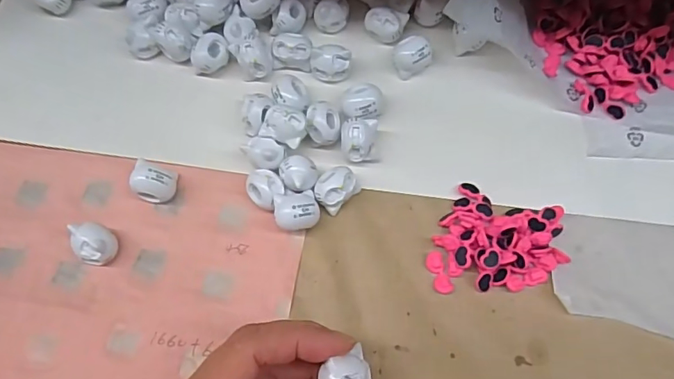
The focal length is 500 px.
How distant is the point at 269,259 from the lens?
0.286 m

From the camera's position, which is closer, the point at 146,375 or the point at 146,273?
the point at 146,375

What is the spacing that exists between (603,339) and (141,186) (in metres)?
0.267

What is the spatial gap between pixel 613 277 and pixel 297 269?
0.590 ft

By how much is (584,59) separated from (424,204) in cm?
14.0

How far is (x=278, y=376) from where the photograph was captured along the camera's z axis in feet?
0.784

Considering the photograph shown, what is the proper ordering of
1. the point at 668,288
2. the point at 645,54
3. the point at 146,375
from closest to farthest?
the point at 146,375, the point at 668,288, the point at 645,54

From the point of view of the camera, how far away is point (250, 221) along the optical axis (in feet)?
0.969

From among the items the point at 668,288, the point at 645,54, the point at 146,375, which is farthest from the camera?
the point at 645,54

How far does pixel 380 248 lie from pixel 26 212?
0.211 m

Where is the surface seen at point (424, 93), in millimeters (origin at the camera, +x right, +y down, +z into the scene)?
(56, -62, 322)

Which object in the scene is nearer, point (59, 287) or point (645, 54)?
point (59, 287)

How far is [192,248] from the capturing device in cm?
28.9

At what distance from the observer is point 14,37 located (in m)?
0.333

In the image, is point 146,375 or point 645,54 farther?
point 645,54

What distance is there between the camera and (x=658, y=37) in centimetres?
32.2

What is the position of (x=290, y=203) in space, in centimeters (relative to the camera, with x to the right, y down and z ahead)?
(-2.6, 0.8, 27.6)

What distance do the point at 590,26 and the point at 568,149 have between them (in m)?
0.087

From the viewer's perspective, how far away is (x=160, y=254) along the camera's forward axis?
0.287m

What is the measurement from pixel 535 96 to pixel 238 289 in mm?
218

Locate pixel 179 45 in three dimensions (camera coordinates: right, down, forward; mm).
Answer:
(-98, -90, 311)

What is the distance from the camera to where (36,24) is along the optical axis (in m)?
0.336

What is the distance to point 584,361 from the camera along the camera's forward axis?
0.262 meters
